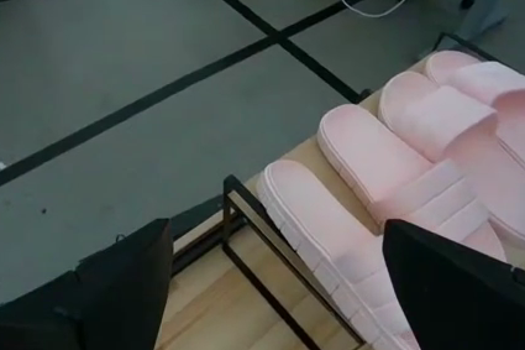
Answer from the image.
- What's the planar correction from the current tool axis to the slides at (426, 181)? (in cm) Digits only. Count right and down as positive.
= (16.8, 8.6)
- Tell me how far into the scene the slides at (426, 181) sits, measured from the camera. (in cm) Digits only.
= 38.9
